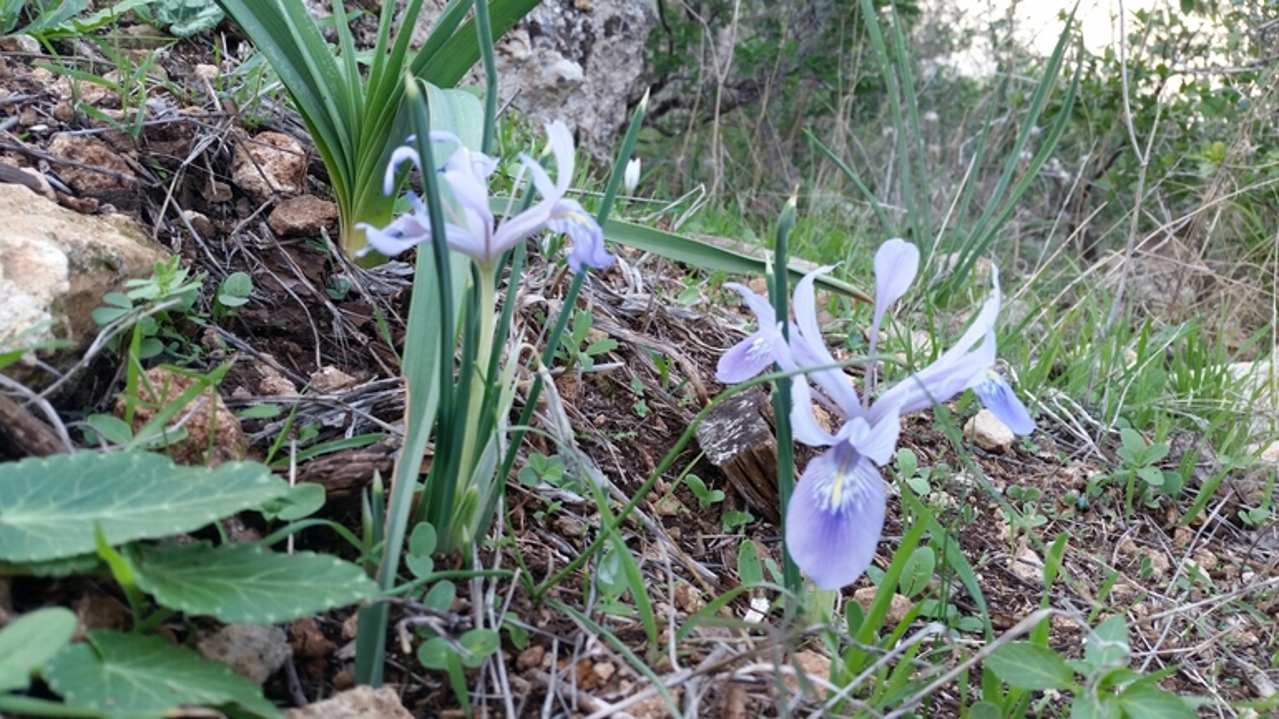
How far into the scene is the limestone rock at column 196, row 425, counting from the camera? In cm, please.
I'd estimate 25.4 cm.
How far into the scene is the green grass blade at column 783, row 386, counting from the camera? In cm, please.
I'd estimate 25.0 cm.
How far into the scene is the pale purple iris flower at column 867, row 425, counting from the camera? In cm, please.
I'd estimate 24.4 cm.
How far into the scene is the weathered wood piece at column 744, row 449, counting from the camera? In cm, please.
I'd estimate 32.1 cm.
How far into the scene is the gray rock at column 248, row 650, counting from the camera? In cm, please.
I'd estimate 21.8 cm.
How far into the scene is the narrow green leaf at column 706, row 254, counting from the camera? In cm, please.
I'd estimate 33.4 cm.
